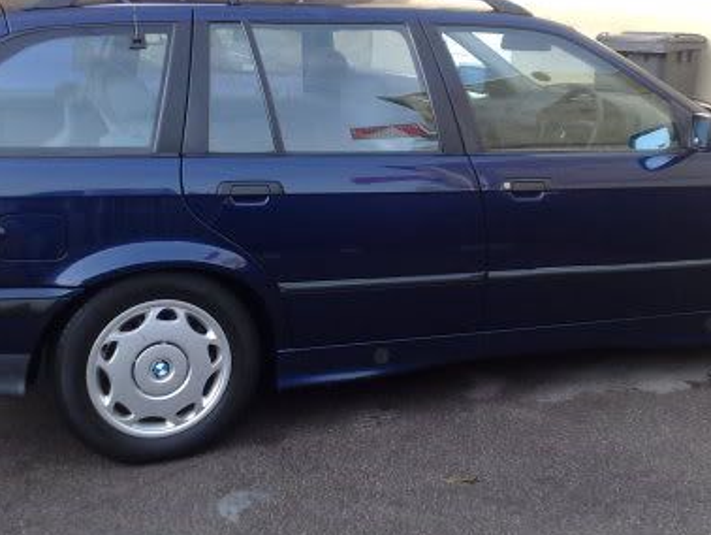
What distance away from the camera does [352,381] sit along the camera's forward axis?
4.52 m

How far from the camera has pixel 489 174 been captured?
4.03 m

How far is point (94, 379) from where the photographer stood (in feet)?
12.3

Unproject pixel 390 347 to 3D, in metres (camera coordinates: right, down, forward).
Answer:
(0.13, 0.30, 4.12)

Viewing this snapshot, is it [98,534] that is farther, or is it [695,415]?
[695,415]

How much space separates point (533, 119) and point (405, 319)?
92cm

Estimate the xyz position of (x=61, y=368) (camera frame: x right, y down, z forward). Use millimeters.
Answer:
(-977, 332, 3688)

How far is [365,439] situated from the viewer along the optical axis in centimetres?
412

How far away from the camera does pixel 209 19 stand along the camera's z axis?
384 centimetres

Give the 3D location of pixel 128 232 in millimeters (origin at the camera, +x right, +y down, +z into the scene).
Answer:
(-749, -116, 3646)

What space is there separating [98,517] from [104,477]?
283 millimetres

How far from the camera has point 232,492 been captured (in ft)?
12.2

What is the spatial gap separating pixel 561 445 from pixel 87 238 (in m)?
1.86

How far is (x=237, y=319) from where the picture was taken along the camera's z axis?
3.87m

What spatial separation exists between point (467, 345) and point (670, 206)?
97 cm

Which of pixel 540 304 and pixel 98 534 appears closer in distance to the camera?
pixel 98 534

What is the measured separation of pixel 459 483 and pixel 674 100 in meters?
1.78

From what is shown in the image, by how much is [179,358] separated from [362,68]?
48.8 inches

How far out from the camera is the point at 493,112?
4123 mm

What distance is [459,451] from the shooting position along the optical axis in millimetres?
4016

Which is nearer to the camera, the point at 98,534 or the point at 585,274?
the point at 98,534
